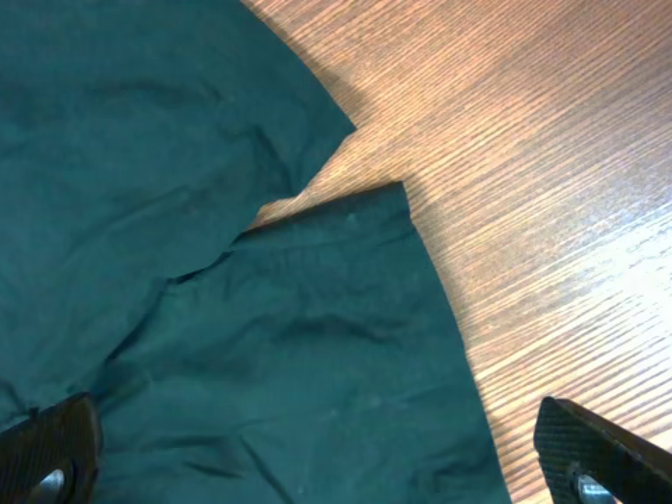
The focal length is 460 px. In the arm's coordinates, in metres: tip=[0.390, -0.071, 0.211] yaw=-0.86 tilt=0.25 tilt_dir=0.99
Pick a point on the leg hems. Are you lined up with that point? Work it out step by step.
Leg hems: at (374, 213)
Where the gripper would land: (351, 243)
Error right in the image ≈ 0.015 m
Error up in the image ≈ 0.020 m
Image right, in the arm's axes = (cos(yaw), sin(yaw)) = (cos(-0.86), sin(-0.86)) = (0.652, -0.758)
Image up, in the arm's axes = (-sin(yaw), cos(yaw)) = (0.758, 0.652)
Move = error right * image right + error up * image up = 0.015 * (0.652, -0.758) + 0.020 * (0.758, 0.652) = (0.025, 0.002) m
Target = tip + move = (0.390, -0.071) + (0.025, 0.002) = (0.415, -0.069) m
Length of the move = sqrt(0.025^2 + 0.002^2) = 0.025 m
Lined up (within 0.02 m)? 0.025 >= 0.02, so no
